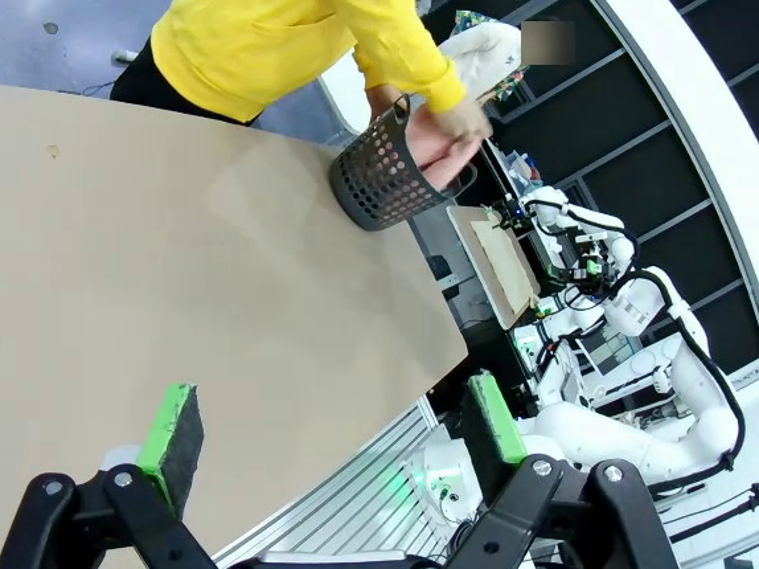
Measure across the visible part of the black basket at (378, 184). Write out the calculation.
Physical size ~ 19.9 cm
Opposite edges: (365, 131), (403, 219)
Apparent size = sqrt((403 - 365)**2 + (219 - 131)**2) = 96 px
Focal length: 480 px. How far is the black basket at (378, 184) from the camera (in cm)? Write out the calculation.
Depth = focal length * physical size / apparent size = 480 * 19.9 / 96 = 99.5 cm
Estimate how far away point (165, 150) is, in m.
0.66
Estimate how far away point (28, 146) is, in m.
0.47
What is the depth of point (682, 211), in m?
3.48
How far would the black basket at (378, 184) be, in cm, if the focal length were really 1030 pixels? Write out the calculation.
Depth = focal length * physical size / apparent size = 1030 * 19.9 / 96 = 213.5 cm
